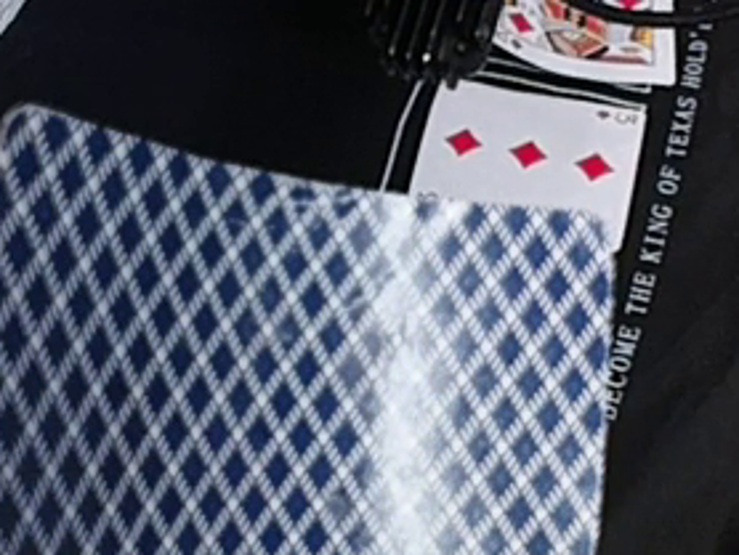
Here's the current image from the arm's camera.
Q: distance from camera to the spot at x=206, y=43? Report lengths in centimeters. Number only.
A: 41.7
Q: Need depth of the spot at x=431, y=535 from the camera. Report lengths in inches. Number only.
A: 3.0
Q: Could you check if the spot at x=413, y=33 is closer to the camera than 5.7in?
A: No
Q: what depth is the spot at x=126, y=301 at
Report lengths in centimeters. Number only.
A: 6.8
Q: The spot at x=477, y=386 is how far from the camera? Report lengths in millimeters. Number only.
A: 78
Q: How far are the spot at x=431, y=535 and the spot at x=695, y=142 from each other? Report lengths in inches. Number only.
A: 11.6
